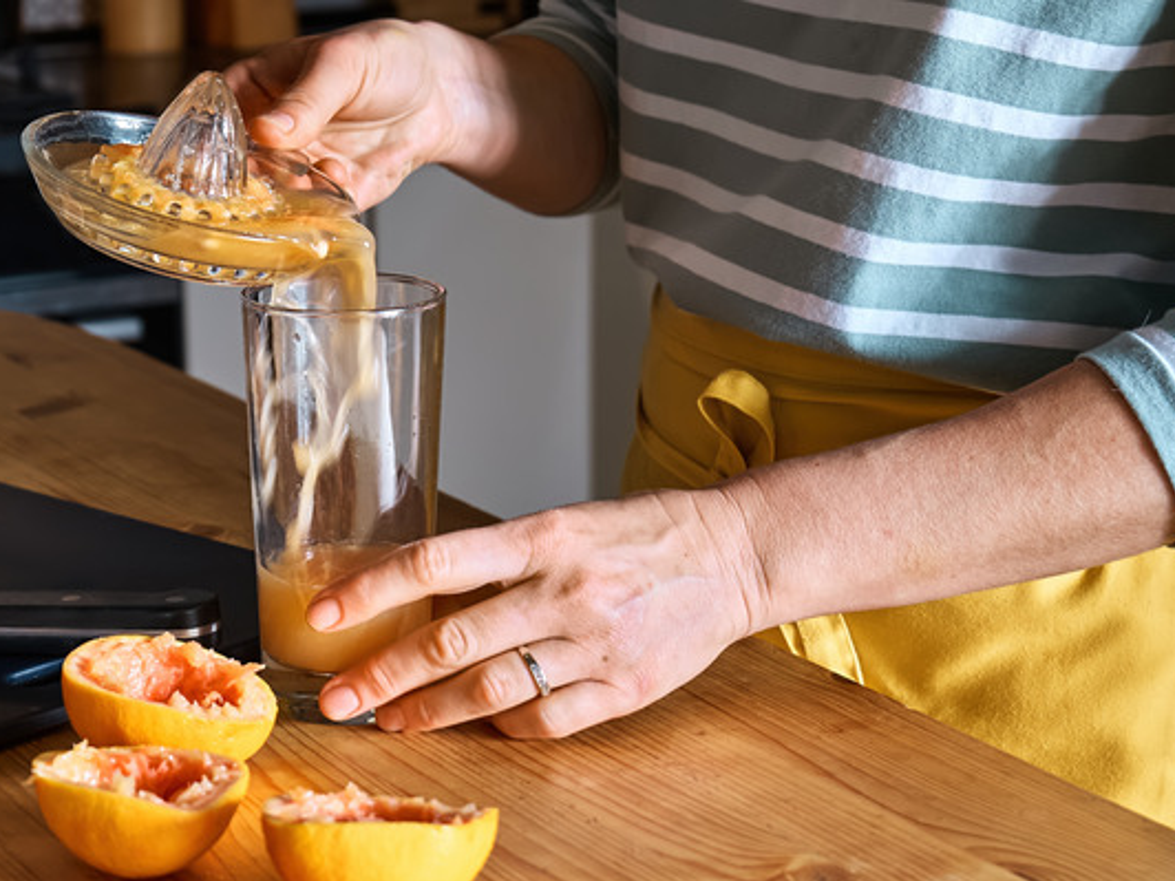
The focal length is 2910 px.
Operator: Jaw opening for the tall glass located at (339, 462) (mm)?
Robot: 78 mm.
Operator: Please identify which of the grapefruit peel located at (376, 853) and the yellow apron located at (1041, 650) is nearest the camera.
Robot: The grapefruit peel.
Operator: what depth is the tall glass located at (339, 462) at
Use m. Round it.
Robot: 1.21 m.
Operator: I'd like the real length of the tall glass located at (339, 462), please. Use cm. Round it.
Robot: 19 cm.
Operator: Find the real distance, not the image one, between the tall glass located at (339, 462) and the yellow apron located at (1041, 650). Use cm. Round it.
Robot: 37 cm.
